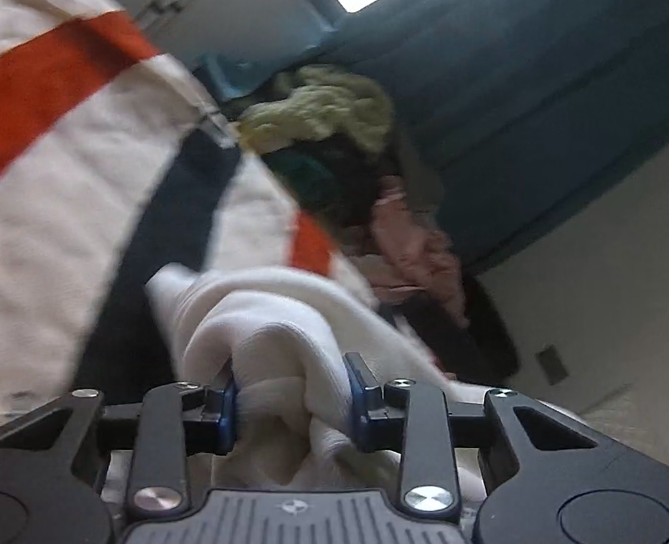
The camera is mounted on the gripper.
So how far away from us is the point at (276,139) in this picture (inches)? 52.0 inches
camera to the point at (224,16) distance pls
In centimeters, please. 144.0 centimeters
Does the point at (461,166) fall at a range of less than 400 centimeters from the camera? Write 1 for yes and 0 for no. 1
